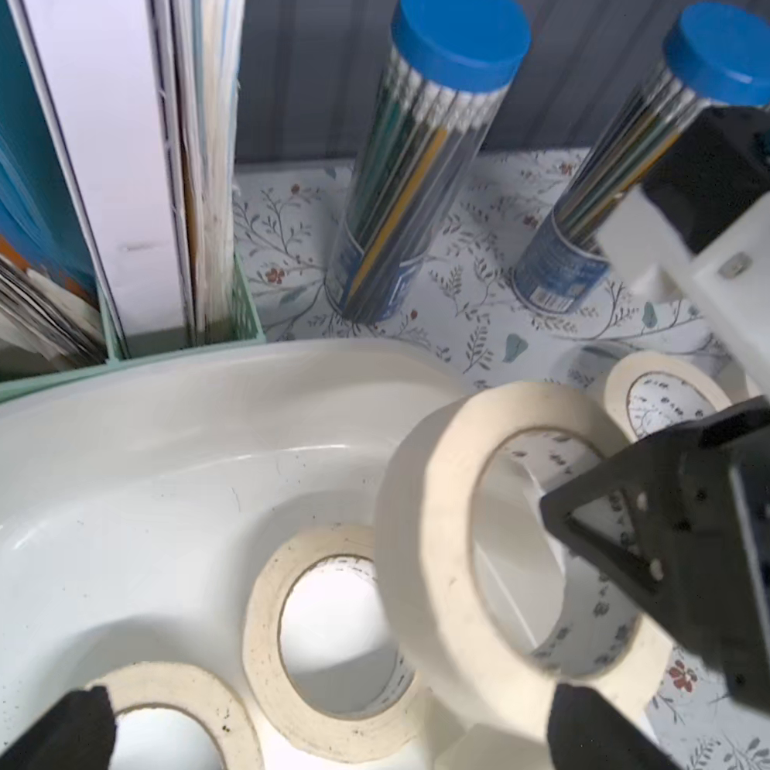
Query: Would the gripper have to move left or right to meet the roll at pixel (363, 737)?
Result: I'm going with right.
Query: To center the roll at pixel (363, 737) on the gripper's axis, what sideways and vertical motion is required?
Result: The gripper should go 0.020 meters right and 0.168 meters down.
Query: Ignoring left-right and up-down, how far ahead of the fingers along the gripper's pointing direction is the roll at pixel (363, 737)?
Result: 0.107 meters forward.
